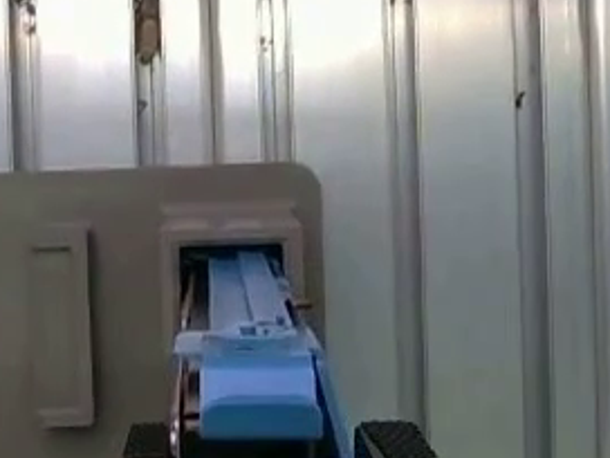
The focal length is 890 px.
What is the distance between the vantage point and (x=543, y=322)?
11.61 inches

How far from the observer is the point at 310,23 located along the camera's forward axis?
0.275 meters

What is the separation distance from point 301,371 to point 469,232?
0.557 feet

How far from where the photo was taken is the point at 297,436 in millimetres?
125

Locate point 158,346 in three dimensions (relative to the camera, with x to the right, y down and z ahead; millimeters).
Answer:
(-45, 35, 274)

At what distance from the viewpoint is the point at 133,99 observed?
0.273 metres

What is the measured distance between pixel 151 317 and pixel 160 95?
0.069m

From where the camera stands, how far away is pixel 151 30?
0.275 metres

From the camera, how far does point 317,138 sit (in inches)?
11.02

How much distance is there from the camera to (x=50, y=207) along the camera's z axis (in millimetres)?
266

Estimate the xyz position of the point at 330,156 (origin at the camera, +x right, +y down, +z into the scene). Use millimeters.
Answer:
(8, -23, 281)

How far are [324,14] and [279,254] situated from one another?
3.20 inches

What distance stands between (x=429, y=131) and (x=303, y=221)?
0.049m

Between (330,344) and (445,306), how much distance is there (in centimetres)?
3.8

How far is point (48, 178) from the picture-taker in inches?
10.45

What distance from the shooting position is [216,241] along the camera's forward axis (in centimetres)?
23.8

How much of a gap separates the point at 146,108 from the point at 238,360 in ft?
0.532

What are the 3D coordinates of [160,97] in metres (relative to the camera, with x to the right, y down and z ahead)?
(-0.046, -0.042, 0.278)
